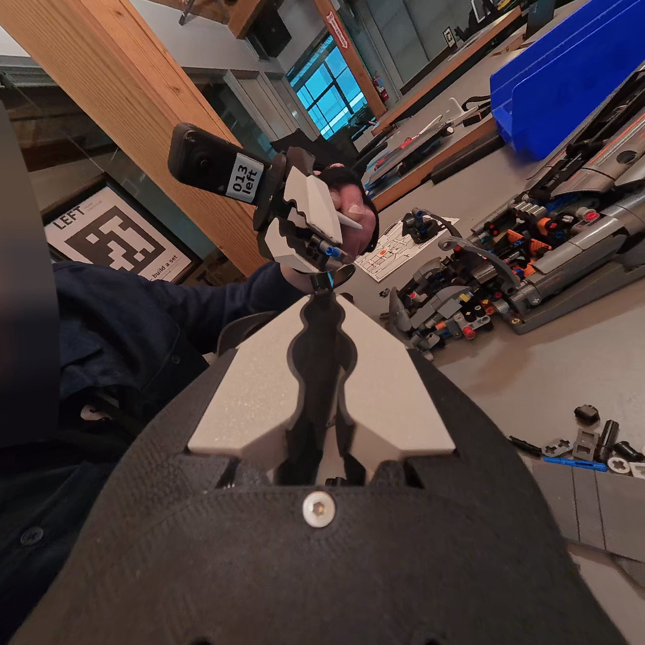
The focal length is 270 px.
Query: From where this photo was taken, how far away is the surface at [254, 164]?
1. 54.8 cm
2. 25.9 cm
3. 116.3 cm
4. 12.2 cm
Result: 2
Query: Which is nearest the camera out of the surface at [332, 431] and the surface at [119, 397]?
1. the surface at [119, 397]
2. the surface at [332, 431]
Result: 2
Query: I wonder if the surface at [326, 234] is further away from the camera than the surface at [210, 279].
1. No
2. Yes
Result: 1
